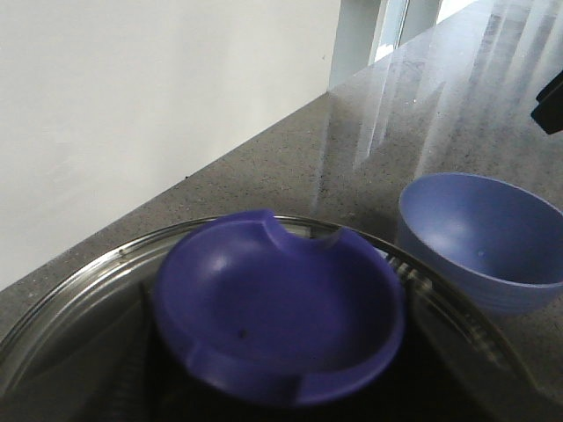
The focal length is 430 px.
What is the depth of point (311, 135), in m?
0.594
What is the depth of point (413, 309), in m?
0.107
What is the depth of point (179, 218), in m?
0.425
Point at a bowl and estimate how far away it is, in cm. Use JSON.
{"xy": [284, 320], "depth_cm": 11.3}
